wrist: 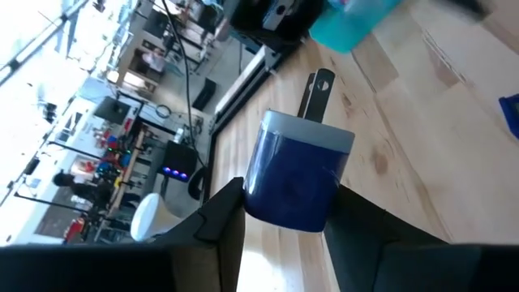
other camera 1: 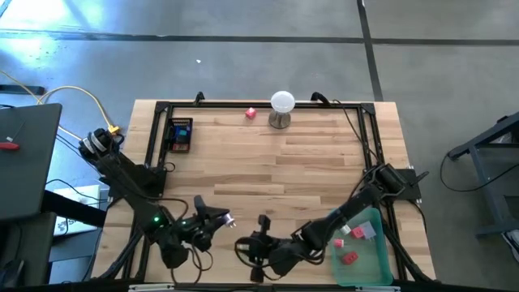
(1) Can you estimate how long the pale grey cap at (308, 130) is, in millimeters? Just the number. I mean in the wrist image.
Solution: 28
